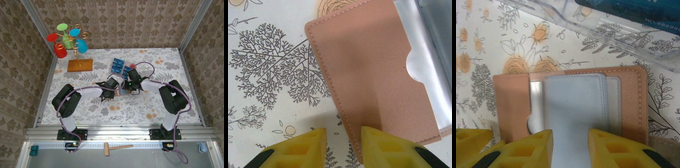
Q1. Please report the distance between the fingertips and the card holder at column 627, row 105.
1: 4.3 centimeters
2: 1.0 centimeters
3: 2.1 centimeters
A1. 1

